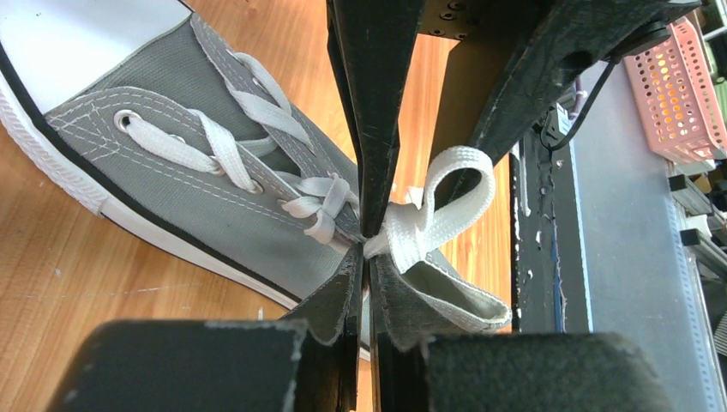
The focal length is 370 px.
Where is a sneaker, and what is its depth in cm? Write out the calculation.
Position in the image: (159, 126)
Edge pixels: (111, 219), (238, 53)
Size in the image = sqrt((238 - 111)^2 + (219 - 53)^2) = 209 px
True size ≈ 8.2 cm
Depth = focal length * true size / size in the image = 370 * 8.2 / 209 = 14.5 cm
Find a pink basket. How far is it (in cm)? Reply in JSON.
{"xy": [667, 70], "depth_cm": 66.3}
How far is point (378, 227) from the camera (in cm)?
13.2
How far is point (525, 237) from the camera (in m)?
0.351
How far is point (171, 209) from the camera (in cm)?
14.4
